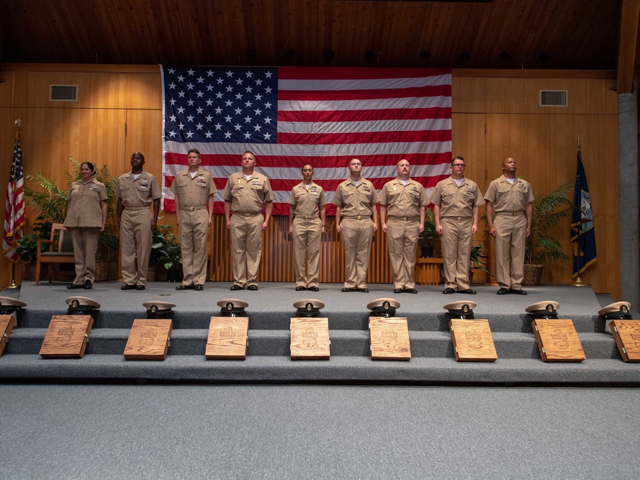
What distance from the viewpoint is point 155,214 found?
635 cm

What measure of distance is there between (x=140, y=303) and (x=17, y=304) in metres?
1.00

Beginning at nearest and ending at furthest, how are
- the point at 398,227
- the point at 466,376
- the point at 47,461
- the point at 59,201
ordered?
the point at 47,461, the point at 466,376, the point at 398,227, the point at 59,201

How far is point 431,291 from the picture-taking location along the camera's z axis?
6184 mm

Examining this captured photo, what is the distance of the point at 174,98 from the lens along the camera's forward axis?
7684 mm

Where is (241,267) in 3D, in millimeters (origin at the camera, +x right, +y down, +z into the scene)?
(-921, 321, 6105)

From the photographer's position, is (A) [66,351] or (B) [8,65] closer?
(A) [66,351]

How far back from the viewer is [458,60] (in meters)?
8.07

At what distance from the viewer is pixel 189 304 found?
4757 millimetres

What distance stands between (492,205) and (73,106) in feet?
20.1

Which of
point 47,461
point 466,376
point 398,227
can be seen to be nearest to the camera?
point 47,461

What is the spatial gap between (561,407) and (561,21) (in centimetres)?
636

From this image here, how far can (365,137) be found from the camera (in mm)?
7765

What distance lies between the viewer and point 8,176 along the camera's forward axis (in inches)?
298

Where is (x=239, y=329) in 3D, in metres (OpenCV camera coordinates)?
(-0.62, 0.68, 3.97)

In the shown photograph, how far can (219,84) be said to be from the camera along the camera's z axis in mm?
7754

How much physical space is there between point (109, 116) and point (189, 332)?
4.93 meters

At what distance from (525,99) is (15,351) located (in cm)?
741

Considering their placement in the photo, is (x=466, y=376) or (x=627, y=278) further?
(x=627, y=278)

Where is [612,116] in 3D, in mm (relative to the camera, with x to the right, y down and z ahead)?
(4373, -1843, 7956)

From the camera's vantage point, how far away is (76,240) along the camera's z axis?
6.07 meters

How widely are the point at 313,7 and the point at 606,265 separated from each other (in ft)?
18.5
